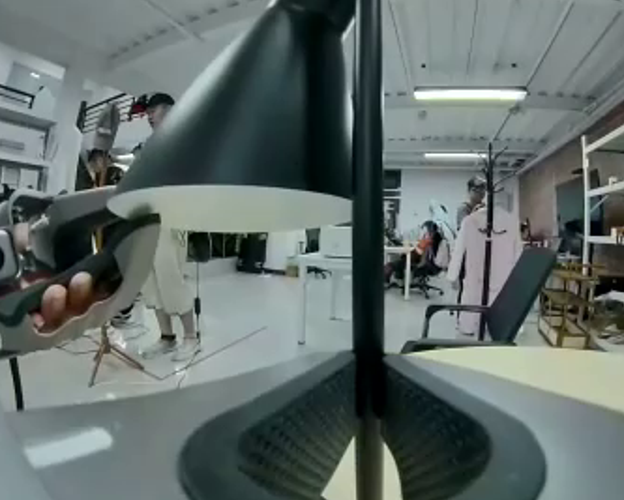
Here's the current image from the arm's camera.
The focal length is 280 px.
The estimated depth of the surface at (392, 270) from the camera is 171.9 inches.
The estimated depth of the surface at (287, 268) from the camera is 213.7 inches.
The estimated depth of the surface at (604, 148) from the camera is 59.7 inches.
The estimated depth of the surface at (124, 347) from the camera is 89.8 inches.
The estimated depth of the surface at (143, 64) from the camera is 114.3 inches.
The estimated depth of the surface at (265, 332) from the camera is 109.3 inches.
